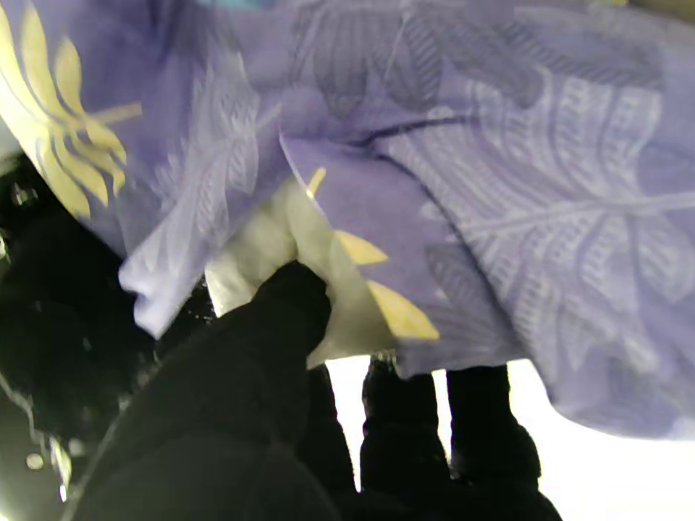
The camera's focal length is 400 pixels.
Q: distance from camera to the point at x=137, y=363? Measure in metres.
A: About 0.153 m.
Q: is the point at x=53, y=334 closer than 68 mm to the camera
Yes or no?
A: no
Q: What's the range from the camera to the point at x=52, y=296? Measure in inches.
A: It's 5.4 in away.
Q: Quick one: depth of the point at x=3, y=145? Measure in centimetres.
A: That's 16.0 cm.
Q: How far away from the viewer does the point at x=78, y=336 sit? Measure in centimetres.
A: That's 13.8 cm.
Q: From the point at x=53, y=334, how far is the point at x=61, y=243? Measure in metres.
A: About 0.040 m.
